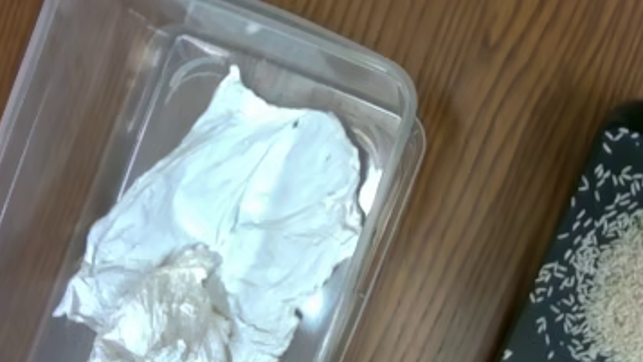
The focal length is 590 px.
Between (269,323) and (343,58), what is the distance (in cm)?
17.4

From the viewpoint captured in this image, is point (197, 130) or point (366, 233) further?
point (197, 130)

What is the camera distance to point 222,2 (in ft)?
0.957

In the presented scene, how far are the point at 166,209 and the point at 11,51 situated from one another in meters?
0.173

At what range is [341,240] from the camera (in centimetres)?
35.5

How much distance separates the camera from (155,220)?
1.196 ft

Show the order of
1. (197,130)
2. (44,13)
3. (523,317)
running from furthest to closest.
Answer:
1. (197,130)
2. (523,317)
3. (44,13)

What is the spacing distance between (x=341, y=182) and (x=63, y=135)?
15.8 centimetres

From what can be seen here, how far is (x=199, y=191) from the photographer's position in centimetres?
36.7

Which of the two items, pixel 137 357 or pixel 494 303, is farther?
pixel 494 303

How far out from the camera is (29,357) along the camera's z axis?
0.409 m

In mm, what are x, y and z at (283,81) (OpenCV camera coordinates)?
(-22, -62, 380)

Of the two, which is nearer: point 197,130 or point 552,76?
point 552,76

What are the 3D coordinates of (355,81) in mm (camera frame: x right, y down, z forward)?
(21, -58, 348)

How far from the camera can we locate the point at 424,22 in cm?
36.7

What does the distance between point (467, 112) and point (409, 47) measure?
0.055m

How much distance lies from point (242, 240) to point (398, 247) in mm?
97

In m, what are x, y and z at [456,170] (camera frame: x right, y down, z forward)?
(0.085, -0.007, 0.359)

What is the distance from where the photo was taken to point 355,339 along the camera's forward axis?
1.217 ft

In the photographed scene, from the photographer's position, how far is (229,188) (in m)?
0.367

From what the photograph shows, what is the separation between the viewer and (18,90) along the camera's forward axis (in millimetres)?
314

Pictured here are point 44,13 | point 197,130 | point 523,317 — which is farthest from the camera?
point 197,130

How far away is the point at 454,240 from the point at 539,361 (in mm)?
91
